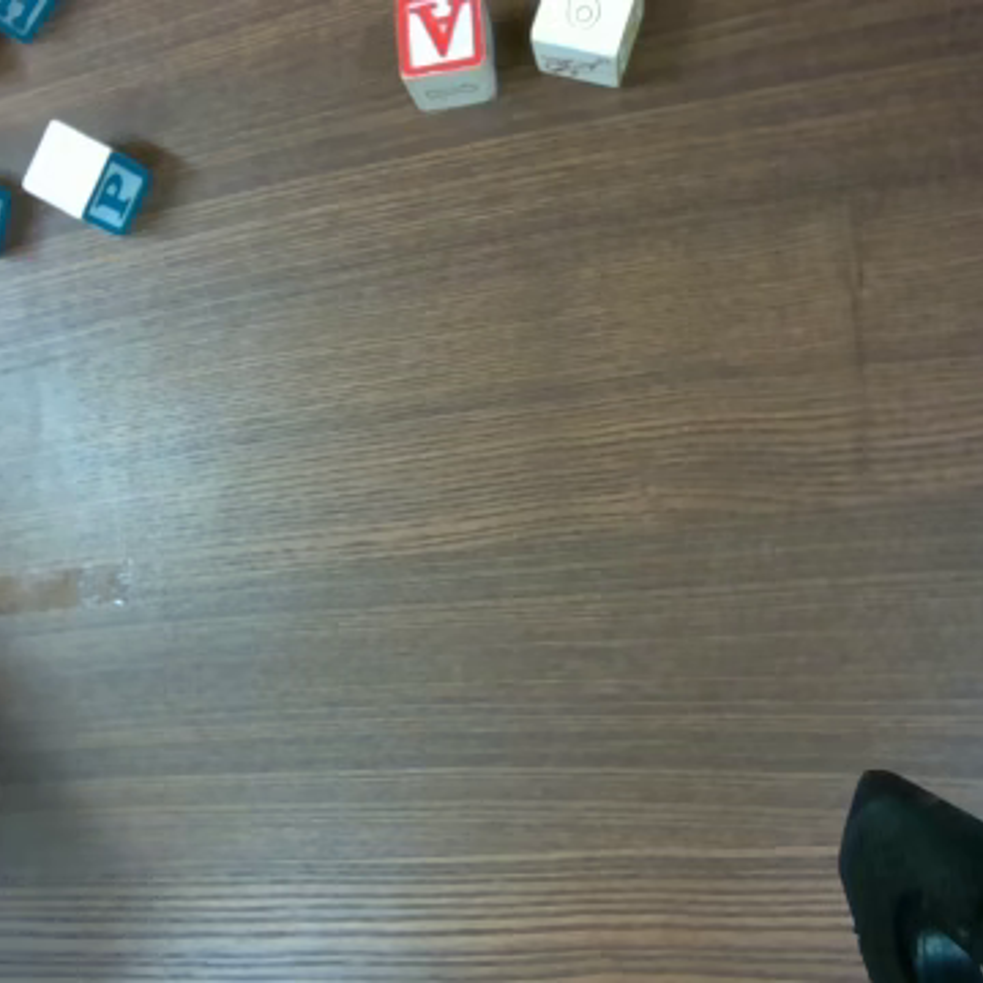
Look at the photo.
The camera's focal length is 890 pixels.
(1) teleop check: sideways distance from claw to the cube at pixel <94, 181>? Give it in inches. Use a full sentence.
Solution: With respect to the gripper tips, the lateral displacement of the cube at pixel <94, 181> is 5.0 in to the left.
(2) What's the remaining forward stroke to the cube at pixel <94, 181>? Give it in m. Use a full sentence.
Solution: Along the tool axis, the cube at pixel <94, 181> sits beyond the tool tip by 0.285 m.
